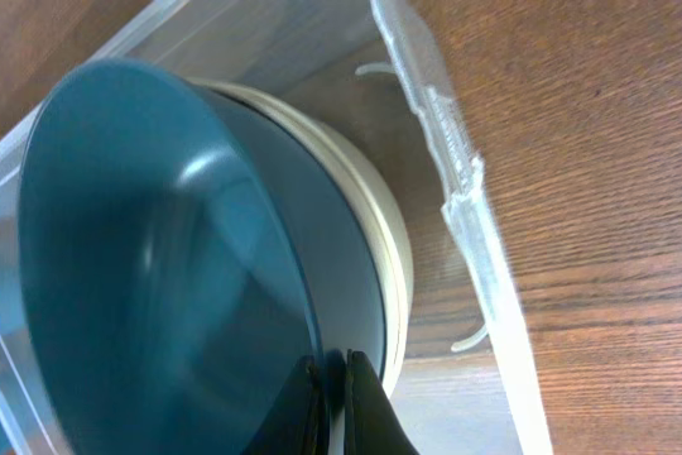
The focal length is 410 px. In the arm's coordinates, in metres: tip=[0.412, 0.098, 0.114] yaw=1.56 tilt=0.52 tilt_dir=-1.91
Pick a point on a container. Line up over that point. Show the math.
Container: pixel (312, 51)
Where the gripper would land: (440, 240)
Gap right in the image ≈ -0.070 m
Gap up in the image ≈ 0.089 m
Image right, in the arm's axes = (cos(yaw), sin(yaw)) = (cos(1.56), sin(1.56)) = (0.011, 1.000)
Image up, in the arm's axes = (-sin(yaw), cos(yaw)) = (-1.000, 0.011)
Move = gap right × image right + gap up × image up = -0.070 × (0.011, 1.000) + 0.089 × (-1.000, 0.011) = (-0.090, -0.069) m
Target = tip + move = (0.412, 0.098) + (-0.090, -0.069) = (0.322, 0.029) m
Distance to move = √((-0.090)² + (-0.069)²) = 0.113 m
Lined up before moving (within 0.02 m)? 0.113 ≥ 0.02, so no
